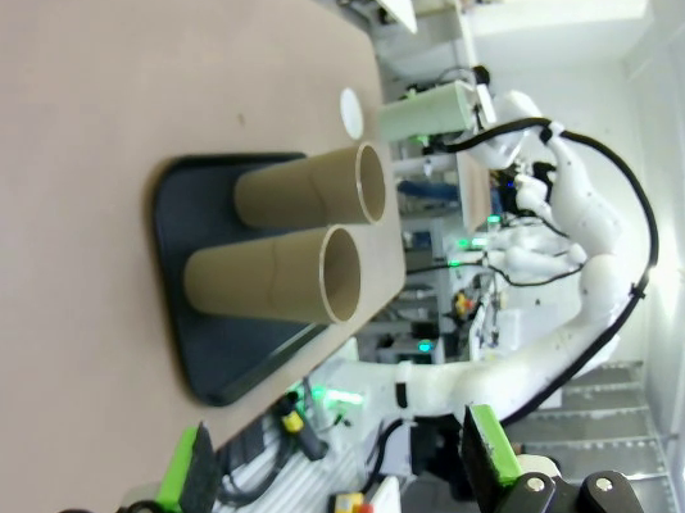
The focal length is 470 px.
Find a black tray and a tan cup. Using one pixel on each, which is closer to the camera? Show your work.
Black tray: pixel (230, 355), depth ≈ 50.6 cm
Tan cup: pixel (300, 276), depth ≈ 37.0 cm
Depths: 37.0 < 50.6
Closer: tan cup
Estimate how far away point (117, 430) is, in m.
0.362
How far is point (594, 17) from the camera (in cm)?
289.6
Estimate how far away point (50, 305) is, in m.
0.320
